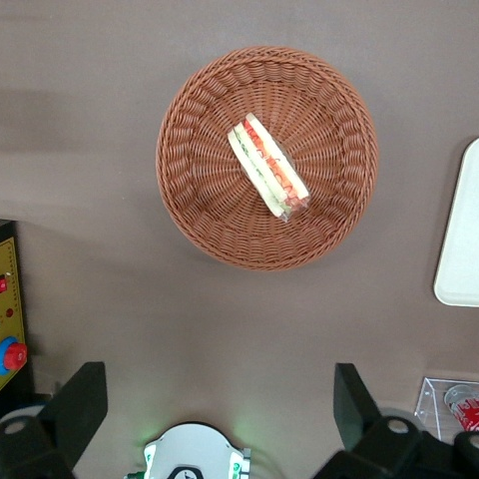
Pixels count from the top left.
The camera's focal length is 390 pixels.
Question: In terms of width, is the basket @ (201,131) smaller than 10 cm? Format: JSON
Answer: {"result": false}

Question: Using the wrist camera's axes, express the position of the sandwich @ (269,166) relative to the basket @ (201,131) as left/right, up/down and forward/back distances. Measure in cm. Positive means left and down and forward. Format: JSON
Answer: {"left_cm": -9.3, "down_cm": 6.2, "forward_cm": -6.6}

